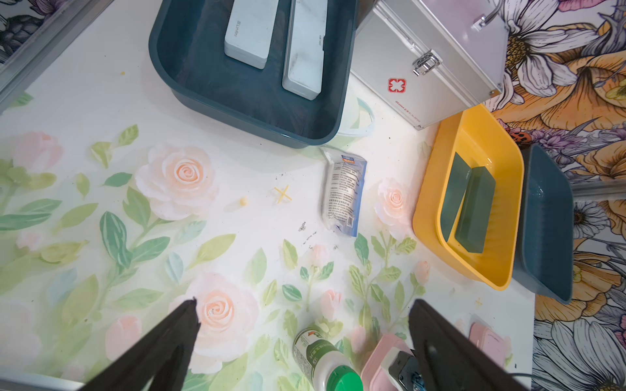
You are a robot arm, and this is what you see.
Input: How close are the fingertips to the bottle at (322, 363), distance-wise (millimetres)? Tell me briefly.
Output: Distance from the fingertips to the bottle at (322, 363): 220 millimeters.
Input: Is the metal box at (429, 56) to the gripper's left or to its right? Use a full sentence.
Output: The side of the gripper that the metal box at (429, 56) is on is the right.
Input: How far must the jaws travel forward to reach the level of the metal box at (429, 56) (millimetres)? Use a full sentence.
Output: Along where the gripper points, the separation between its tips and the metal box at (429, 56) is 349 millimeters.
